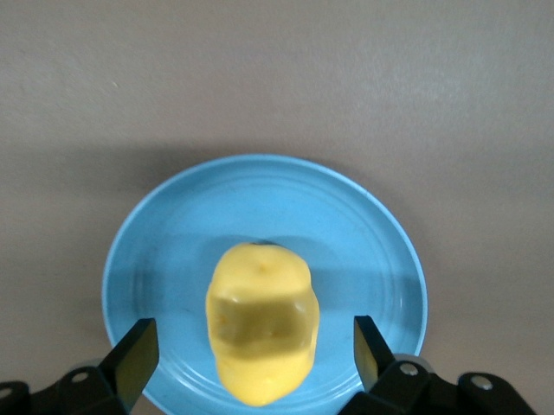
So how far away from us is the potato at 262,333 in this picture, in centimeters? 17.2 cm
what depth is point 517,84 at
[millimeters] 188 mm
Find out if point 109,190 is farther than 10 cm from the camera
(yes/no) yes
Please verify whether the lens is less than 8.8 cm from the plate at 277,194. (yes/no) no
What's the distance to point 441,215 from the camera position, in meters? 0.207 m
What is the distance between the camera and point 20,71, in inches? 8.0 in
